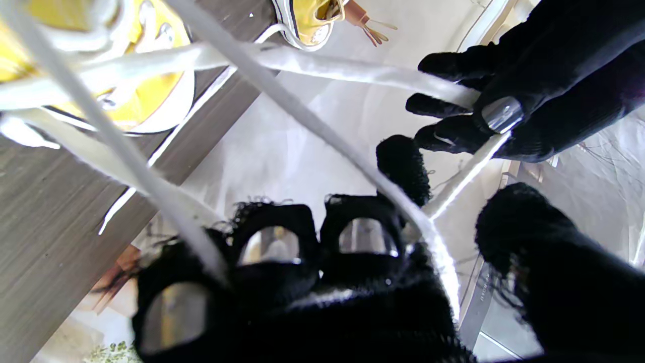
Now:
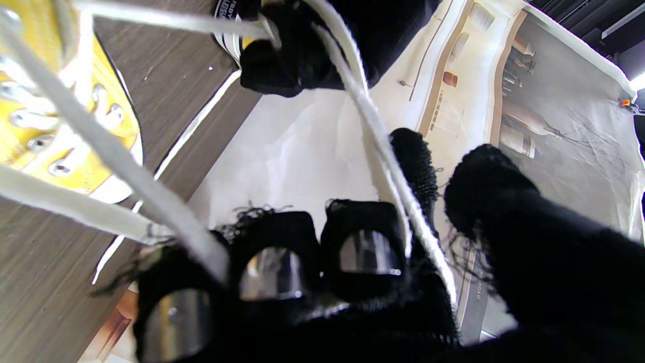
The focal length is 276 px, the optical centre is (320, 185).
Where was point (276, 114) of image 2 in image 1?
[304, 81]
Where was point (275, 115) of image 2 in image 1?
[302, 83]
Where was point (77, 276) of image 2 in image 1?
[84, 223]
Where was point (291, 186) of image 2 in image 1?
[308, 160]
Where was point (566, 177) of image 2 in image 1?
[584, 191]
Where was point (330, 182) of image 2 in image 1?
[349, 162]
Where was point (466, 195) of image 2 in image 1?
on the gripper
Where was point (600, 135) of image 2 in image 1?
[624, 153]
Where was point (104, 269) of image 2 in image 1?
[111, 221]
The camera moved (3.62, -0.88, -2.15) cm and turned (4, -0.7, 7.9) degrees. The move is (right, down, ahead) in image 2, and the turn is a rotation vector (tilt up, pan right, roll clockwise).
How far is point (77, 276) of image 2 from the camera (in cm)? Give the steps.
Same point in image 1: (84, 223)
Lens distortion: small
Corrected for the turn = (84, 223) rotated by (-4, 0.7, -7.9) degrees = (95, 275)
Disparity in x = 95 - 77 = 18 px
Pixels from centre = 95 - 320 = -225 px
Depth = (focal length × move right - pixels from centre × move ahead) / disparity = (276 × 3.62 - (-225) × (-2.15)) / 18 = (999.12 - 483.75) / 18 = 515.37 / 18 = 28.6 cm
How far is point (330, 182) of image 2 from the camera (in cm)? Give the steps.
Same point in image 1: (349, 162)
Lens distortion: small
Corrected for the turn = (349, 162) rotated by (-4, 0.7, -7.9) degrees = (350, 177)
Disparity in x = 350 - 330 = 20 px
Pixels from centre = 350 - 320 = 30 px
Depth = (focal length × move right - pixels from centre × move ahead) / disparity = (276 × 3.62 - 30 × (-2.15)) / 20 = (999.12 - (-64.5)) / 20 = 1063.62 / 20 = 53.2 cm
